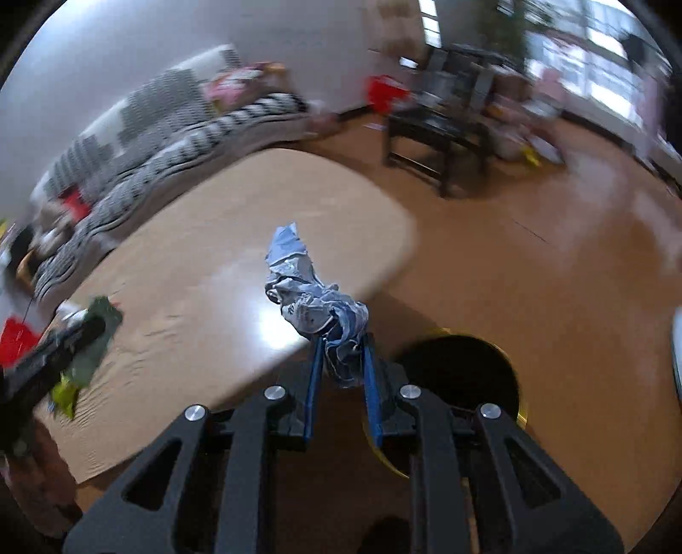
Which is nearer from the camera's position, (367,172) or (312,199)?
(312,199)

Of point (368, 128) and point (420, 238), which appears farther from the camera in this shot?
point (368, 128)

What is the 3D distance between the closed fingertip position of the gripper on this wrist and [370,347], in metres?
0.024

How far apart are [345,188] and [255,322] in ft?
0.766

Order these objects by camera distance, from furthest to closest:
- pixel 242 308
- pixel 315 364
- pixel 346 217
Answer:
pixel 346 217, pixel 242 308, pixel 315 364

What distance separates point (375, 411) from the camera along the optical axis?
0.072 meters

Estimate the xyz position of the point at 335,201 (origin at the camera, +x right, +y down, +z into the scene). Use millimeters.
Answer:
(-9, -110, 356)

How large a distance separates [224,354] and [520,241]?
3.190ft

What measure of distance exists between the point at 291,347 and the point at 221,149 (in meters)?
0.952

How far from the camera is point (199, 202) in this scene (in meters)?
0.479

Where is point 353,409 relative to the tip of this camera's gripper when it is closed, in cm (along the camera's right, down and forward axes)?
(2.7, 28.3, 46.2)

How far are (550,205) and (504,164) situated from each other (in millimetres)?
379

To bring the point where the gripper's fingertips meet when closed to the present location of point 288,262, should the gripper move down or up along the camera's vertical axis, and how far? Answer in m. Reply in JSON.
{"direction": "up", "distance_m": 0.047}

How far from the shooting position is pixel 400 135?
1068 mm

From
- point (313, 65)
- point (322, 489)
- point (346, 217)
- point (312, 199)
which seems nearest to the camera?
point (346, 217)

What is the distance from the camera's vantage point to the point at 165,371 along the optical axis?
0.236m

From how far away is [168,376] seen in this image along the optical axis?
231 millimetres

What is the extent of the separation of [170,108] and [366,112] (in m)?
1.573

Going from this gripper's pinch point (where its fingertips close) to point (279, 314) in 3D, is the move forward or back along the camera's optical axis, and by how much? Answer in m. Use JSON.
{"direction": "forward", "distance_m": 0.126}

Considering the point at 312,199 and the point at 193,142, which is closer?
the point at 312,199

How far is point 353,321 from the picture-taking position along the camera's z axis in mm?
119

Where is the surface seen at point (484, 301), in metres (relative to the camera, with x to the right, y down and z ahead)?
(0.420, 0.061, 0.689)

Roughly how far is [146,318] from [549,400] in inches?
34.24

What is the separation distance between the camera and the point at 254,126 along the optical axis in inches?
34.80

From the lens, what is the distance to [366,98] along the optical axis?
6.024 ft

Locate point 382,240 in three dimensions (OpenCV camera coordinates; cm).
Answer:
(4.5, -4.4, 28.9)

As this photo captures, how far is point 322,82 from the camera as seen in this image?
5.126 feet
